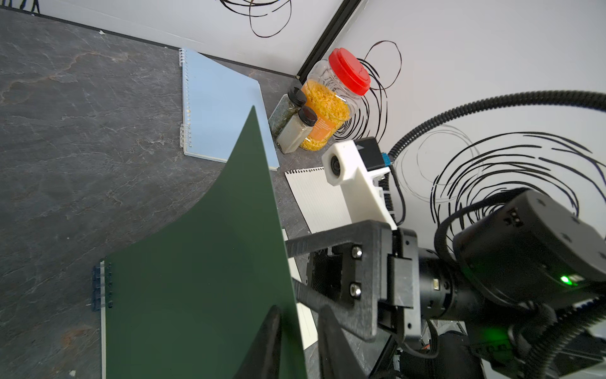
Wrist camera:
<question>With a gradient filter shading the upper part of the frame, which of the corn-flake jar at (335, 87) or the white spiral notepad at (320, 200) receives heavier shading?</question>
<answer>the corn-flake jar</answer>
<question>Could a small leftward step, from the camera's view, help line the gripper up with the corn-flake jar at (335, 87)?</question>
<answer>no</answer>
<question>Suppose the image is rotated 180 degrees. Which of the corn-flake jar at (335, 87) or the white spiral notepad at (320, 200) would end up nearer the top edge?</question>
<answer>the white spiral notepad</answer>
